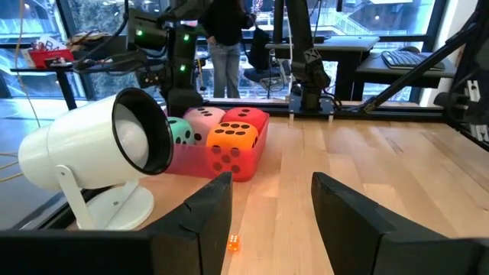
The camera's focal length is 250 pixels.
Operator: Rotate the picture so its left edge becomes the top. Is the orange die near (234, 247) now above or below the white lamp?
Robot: below
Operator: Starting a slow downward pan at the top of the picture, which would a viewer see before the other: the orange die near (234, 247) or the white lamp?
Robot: the white lamp
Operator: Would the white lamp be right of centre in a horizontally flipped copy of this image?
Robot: yes
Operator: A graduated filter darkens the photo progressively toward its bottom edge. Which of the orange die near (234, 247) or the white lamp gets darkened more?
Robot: the orange die
